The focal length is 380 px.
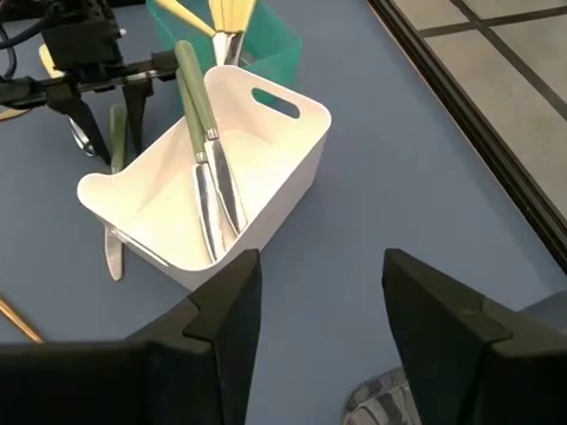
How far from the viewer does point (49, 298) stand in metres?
0.34

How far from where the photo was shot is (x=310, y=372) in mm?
305

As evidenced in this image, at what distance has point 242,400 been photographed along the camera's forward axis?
82 mm

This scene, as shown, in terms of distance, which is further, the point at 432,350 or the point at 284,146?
the point at 284,146

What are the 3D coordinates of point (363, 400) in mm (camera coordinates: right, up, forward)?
(61, -144, 292)

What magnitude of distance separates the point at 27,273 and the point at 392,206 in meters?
0.35

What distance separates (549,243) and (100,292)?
0.42 metres

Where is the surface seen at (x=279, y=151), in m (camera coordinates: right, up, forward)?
(-0.005, 0.066, 0.418)

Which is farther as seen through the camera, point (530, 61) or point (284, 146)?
point (530, 61)

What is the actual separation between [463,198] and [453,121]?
115 mm

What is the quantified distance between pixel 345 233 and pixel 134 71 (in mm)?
265

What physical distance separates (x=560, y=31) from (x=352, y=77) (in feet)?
7.20

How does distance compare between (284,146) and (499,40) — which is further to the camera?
(499,40)

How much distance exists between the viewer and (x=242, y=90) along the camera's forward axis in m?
0.39

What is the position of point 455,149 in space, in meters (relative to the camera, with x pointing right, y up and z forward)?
(0.195, 0.072, 0.435)

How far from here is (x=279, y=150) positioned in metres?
0.42

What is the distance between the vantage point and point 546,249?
0.37 metres

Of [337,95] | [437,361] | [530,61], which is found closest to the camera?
[437,361]

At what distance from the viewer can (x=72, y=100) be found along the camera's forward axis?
0.37 metres

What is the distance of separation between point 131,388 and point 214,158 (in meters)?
0.29

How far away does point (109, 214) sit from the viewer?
319mm

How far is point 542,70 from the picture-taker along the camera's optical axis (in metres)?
1.83

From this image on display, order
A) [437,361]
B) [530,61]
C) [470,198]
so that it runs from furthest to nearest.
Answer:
[530,61] > [470,198] > [437,361]
